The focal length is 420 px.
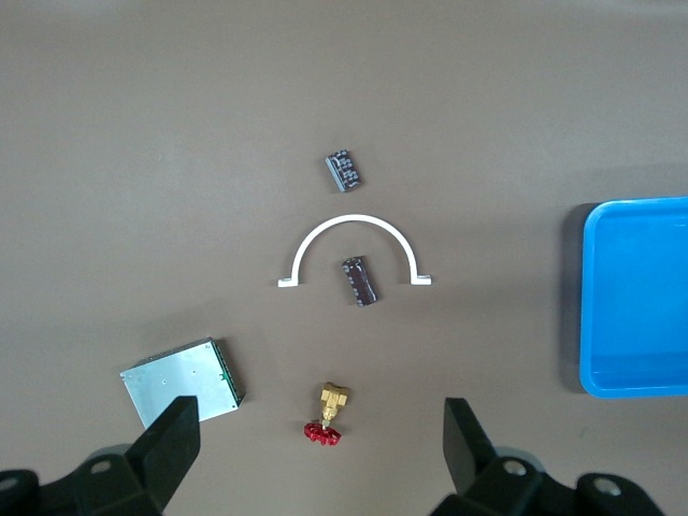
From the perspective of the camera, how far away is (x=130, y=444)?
0.591 m

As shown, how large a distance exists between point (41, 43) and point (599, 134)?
719 mm

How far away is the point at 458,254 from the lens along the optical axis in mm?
558

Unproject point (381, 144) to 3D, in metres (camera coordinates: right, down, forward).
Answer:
(0.043, -0.153, 0.538)

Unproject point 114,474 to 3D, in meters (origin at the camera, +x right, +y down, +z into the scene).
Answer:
(-0.058, 0.053, 0.103)

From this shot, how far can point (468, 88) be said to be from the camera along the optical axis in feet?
1.734

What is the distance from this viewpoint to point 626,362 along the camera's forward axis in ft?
1.887

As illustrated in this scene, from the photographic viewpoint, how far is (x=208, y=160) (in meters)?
0.540

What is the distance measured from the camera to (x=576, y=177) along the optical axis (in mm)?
543

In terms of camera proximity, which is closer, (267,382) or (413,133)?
(413,133)

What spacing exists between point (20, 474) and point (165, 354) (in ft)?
1.614

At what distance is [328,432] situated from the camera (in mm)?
569

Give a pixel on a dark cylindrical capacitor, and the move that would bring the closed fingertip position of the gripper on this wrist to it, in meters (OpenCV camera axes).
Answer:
(359, 281), offset (0.026, -0.039, 0.371)

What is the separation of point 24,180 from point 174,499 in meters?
0.491

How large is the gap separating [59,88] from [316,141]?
334 millimetres

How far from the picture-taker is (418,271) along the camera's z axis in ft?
1.841

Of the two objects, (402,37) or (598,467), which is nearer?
(402,37)

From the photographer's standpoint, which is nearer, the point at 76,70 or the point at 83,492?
the point at 83,492
